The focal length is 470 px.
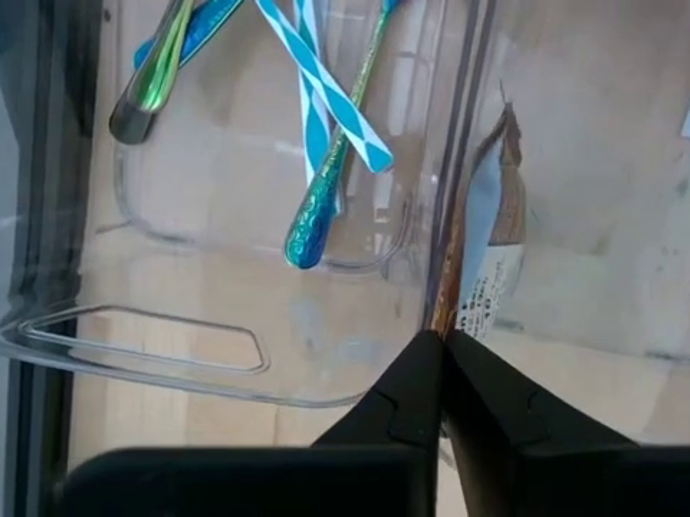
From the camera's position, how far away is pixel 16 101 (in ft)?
0.73

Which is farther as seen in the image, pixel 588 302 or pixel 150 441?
pixel 150 441

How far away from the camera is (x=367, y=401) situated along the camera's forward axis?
2.78 inches

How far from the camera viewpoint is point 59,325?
0.25 metres

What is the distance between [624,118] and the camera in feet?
0.63

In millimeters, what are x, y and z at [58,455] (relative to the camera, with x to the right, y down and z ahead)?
(-160, 111, 276)

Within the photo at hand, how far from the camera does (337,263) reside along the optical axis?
22.8cm

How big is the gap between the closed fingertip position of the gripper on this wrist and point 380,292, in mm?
119

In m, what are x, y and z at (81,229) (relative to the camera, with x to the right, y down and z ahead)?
(-0.130, -0.015, 0.244)

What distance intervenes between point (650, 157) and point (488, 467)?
185mm

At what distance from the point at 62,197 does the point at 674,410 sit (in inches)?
12.34

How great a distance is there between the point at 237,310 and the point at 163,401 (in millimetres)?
69

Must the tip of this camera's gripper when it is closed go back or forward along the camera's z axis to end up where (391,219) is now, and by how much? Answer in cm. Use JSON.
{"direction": "forward", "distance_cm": 11.1}

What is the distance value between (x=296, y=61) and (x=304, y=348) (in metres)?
0.14

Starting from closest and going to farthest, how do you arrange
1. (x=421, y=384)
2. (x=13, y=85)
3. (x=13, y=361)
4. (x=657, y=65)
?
(x=421, y=384) < (x=657, y=65) < (x=13, y=85) < (x=13, y=361)

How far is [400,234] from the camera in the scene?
220 mm

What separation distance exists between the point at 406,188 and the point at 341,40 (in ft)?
0.23

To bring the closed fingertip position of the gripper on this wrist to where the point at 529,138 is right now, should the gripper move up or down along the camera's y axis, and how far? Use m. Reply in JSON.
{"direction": "up", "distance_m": 0.074}

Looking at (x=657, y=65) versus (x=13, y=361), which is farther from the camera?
(x=13, y=361)

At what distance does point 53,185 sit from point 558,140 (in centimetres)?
23.2

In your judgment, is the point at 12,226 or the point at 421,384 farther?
the point at 12,226

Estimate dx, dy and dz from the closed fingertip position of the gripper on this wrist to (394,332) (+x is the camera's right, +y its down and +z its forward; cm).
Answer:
(0.3, 1.7, 12.2)

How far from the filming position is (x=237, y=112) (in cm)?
22.2

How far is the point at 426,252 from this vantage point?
0.22m

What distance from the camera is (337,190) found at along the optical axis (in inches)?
8.39

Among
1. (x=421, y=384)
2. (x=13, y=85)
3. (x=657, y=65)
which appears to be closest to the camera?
(x=421, y=384)

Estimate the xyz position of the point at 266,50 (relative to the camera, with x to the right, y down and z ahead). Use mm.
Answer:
(-34, -93, 214)
